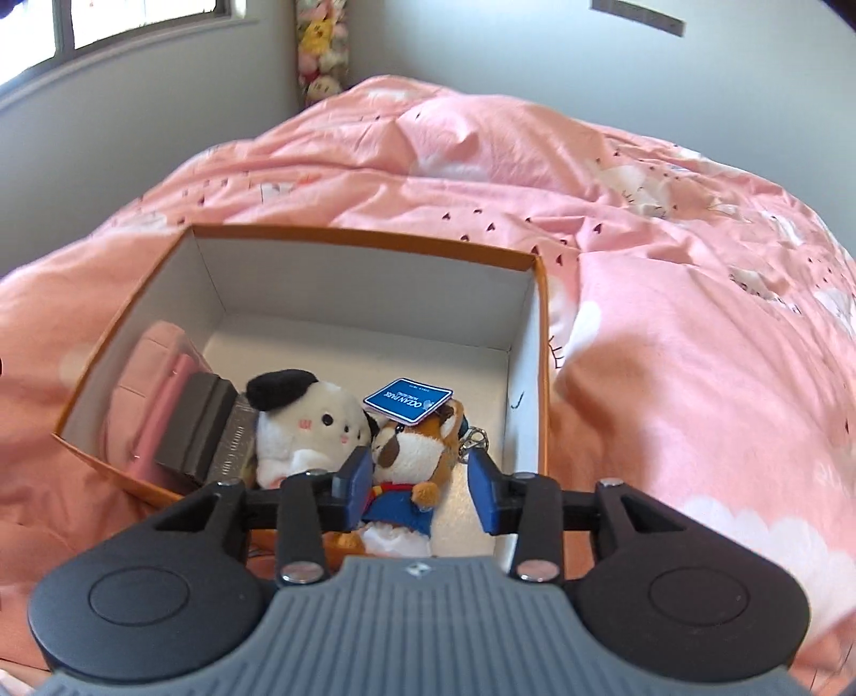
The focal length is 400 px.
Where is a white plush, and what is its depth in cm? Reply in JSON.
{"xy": [315, 422], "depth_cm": 23.4}
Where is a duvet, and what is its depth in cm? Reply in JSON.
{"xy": [669, 278], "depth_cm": 30.1}
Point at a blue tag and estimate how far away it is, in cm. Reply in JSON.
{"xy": [407, 398], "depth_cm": 27.3}
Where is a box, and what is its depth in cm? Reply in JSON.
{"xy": [541, 342], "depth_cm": 24.0}
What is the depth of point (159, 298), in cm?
27.5
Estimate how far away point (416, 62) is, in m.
1.60
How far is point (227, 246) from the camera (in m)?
0.31
